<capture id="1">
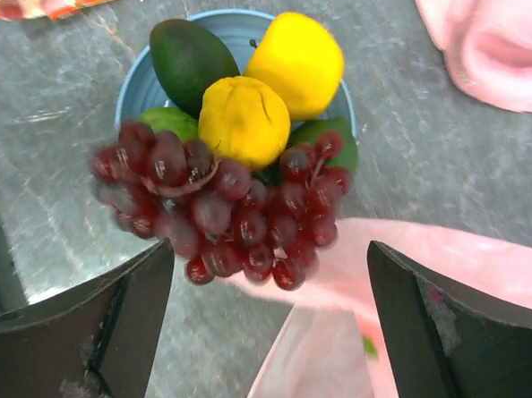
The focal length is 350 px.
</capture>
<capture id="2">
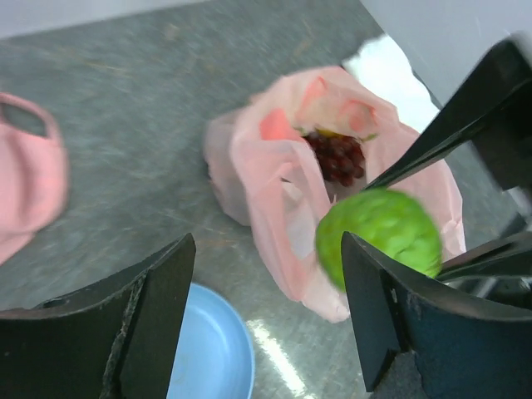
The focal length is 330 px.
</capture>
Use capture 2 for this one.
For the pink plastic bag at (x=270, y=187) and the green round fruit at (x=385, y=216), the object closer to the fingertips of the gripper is the green round fruit.
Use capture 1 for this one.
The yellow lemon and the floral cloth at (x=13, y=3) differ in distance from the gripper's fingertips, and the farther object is the floral cloth.
